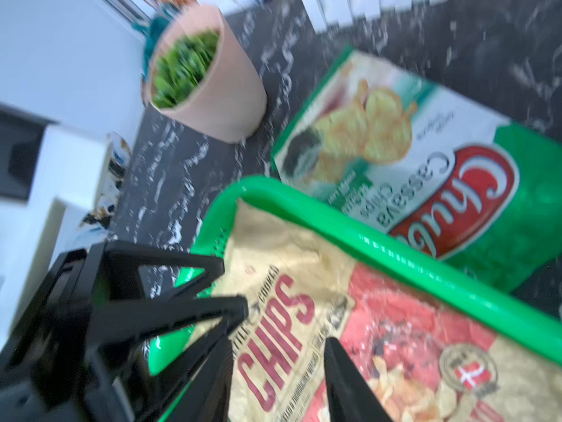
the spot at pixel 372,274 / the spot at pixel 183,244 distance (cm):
33.9
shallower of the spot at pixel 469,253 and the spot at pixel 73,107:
spot at pixel 469,253
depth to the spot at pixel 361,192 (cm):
26.9
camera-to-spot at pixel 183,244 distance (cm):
41.4
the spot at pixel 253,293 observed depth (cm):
24.2
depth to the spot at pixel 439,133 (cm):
23.5
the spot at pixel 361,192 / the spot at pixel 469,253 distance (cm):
11.1
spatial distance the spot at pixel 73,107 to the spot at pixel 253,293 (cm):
61.2
